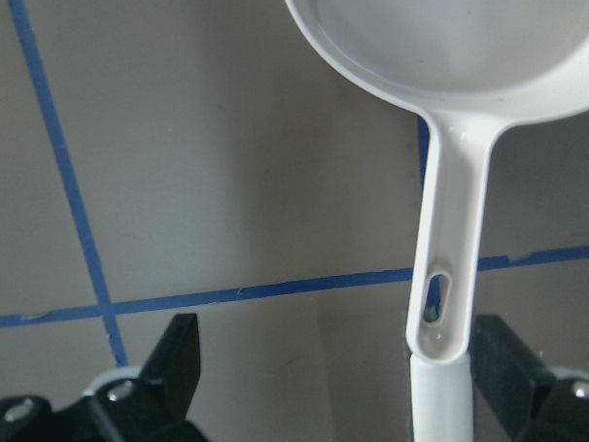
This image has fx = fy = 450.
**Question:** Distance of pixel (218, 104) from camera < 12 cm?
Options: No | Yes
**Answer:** No

